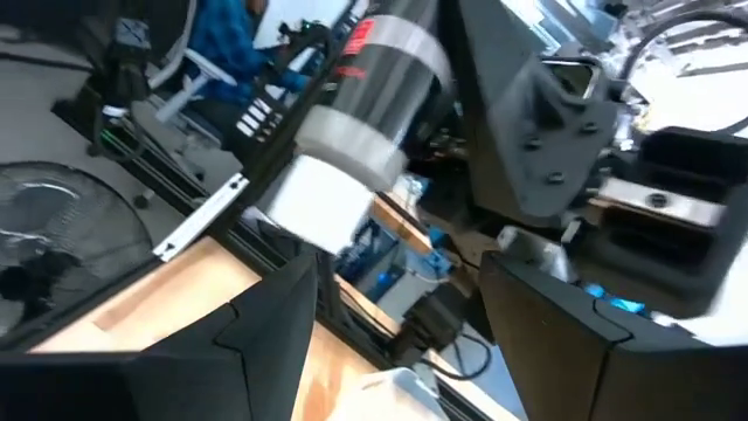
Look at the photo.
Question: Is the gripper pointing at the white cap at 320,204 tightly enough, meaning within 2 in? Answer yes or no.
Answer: Yes.

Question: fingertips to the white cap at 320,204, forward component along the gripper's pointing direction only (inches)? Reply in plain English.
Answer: Depth-wise, along the approach, the white cap at 320,204 lies in front of the fingers by 0.2 in.

